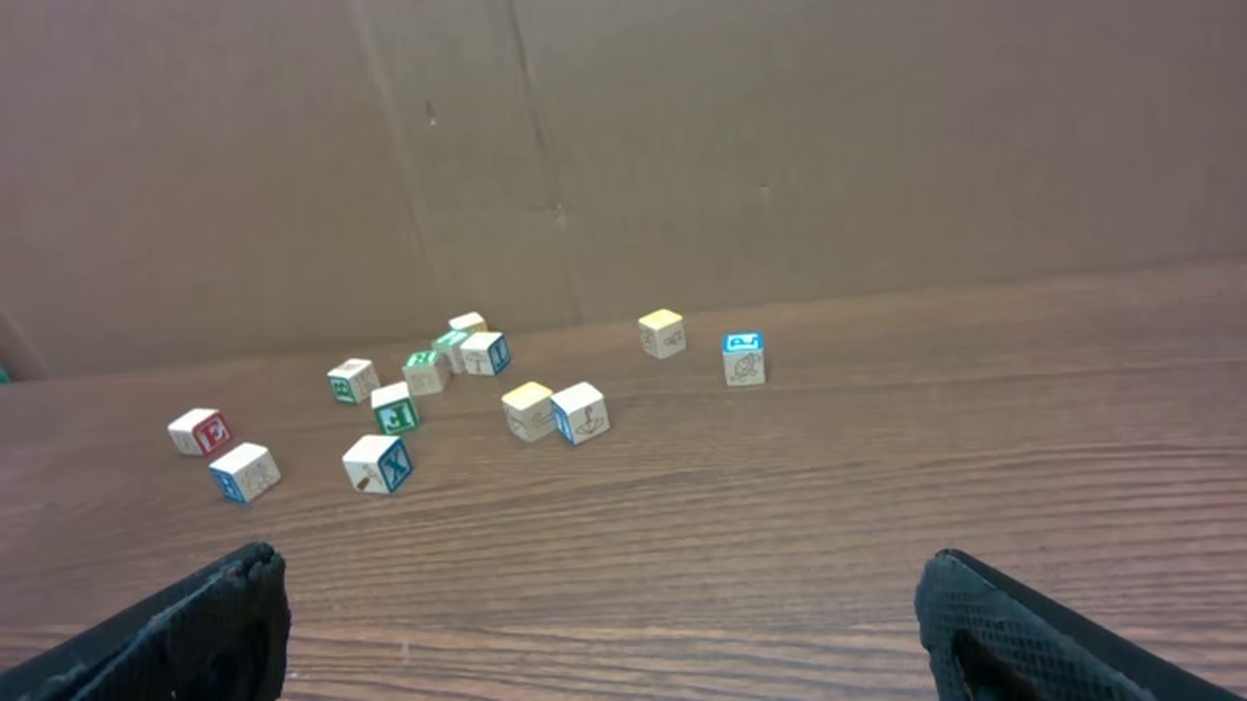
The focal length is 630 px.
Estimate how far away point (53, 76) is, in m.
0.65
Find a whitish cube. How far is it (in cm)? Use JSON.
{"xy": [581, 421], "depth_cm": 45.3}
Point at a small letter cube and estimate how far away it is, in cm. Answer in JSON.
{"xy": [743, 343], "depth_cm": 48.2}
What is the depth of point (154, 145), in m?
0.66
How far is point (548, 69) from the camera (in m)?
0.55
